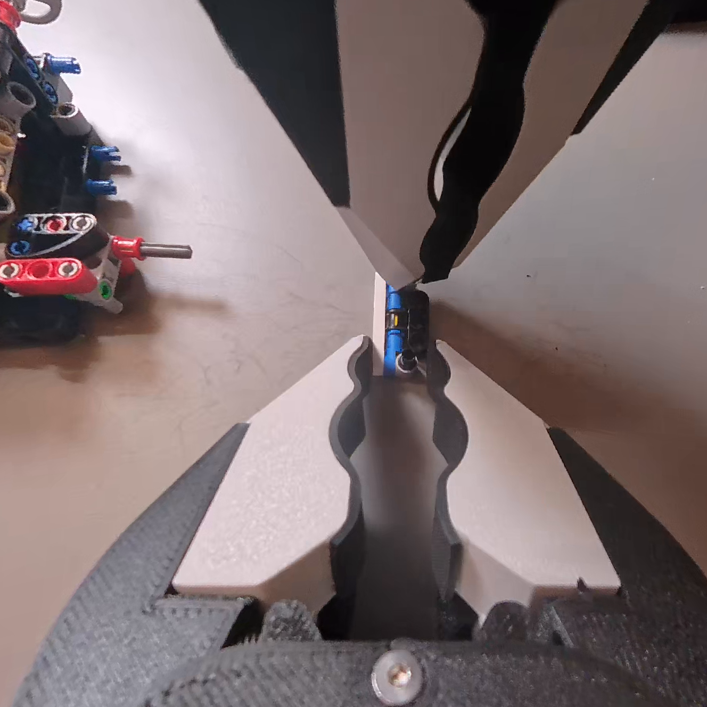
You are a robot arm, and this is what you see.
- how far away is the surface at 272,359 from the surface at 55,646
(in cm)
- 10.4 centimeters.
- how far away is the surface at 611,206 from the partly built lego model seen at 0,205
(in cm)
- 21.4 centimeters.
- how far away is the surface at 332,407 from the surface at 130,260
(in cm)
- 10.6 centimeters.
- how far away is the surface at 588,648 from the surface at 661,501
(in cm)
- 11.2 centimeters.
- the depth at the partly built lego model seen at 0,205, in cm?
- 13.9 centimeters.
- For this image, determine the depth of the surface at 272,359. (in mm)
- 156 millimeters.
